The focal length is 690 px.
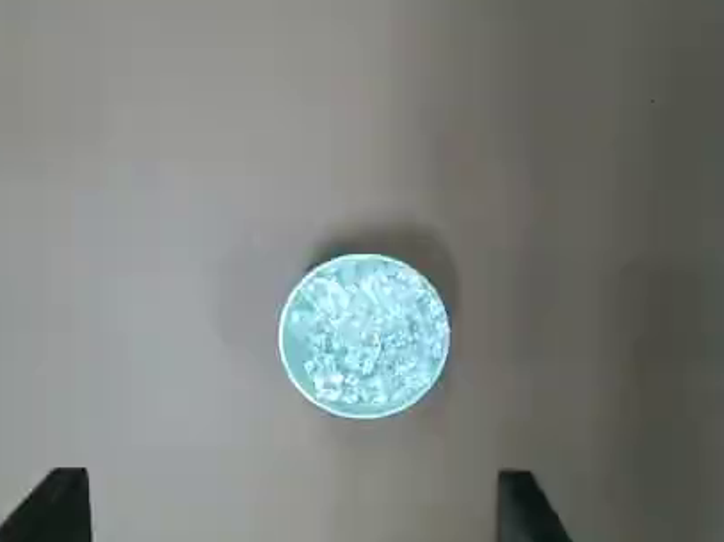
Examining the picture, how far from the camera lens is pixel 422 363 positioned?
56.6cm

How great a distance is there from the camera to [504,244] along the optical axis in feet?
1.959

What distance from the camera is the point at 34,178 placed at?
57.0cm

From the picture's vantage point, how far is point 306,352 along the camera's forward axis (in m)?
0.563

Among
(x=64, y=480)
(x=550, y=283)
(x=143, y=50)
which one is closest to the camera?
(x=64, y=480)

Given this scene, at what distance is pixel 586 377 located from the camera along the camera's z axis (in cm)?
61.8

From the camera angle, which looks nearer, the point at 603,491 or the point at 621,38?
the point at 621,38

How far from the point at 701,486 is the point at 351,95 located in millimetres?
470

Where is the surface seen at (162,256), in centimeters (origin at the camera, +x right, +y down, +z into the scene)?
(-17.1, -1.2, 58.6)

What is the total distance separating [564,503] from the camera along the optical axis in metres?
0.633

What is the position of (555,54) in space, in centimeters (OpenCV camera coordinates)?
(16.0, -18.0, 57.3)

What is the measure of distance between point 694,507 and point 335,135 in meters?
0.466

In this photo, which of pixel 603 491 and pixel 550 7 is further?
pixel 603 491

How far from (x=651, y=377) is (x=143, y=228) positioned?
0.463m

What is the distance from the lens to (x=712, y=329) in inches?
24.27

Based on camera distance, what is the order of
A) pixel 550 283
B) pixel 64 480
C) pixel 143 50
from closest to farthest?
pixel 64 480, pixel 143 50, pixel 550 283

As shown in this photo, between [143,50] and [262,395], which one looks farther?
[262,395]

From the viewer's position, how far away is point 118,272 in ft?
1.924

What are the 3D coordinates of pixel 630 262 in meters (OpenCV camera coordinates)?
(0.231, -0.008, 0.604)

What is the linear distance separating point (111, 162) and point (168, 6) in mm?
137

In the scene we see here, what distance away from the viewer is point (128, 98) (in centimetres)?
56.3

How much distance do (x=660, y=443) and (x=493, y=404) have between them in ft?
0.513

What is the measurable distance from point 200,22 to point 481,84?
0.779 ft
